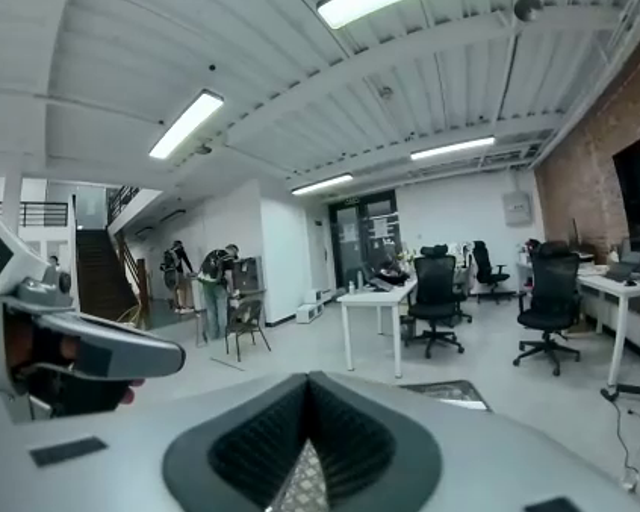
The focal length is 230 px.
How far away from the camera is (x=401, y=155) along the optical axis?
11.277 feet

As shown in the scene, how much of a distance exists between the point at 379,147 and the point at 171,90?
3.084m

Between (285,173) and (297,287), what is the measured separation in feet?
7.384

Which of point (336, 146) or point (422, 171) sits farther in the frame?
point (422, 171)

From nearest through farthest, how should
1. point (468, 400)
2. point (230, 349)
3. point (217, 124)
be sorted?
point (468, 400)
point (217, 124)
point (230, 349)

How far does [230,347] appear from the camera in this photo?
297.3 centimetres

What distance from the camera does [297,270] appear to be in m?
4.631

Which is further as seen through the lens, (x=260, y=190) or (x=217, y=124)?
(x=260, y=190)

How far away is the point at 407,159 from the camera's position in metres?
4.045

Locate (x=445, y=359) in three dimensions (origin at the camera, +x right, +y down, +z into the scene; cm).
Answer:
(129.5, 105.2, 207.8)

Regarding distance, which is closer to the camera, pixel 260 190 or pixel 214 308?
pixel 214 308

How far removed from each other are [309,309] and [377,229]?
2615mm

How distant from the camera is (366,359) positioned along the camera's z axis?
2.360 m

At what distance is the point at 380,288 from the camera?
7.977 feet

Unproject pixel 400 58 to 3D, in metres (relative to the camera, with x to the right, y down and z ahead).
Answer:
(0.666, -1.597, 1.479)

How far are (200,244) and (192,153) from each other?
2.417 metres

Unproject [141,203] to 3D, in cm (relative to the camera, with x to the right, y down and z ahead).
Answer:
(-390.1, -117.1, 415.6)

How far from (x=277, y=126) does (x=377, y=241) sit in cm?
359.8

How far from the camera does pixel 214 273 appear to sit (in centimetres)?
325.1

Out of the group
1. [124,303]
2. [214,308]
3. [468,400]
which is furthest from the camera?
[124,303]

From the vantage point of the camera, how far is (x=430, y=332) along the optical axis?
2.547 metres

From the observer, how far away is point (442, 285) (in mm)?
2541

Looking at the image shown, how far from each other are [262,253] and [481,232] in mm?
4426
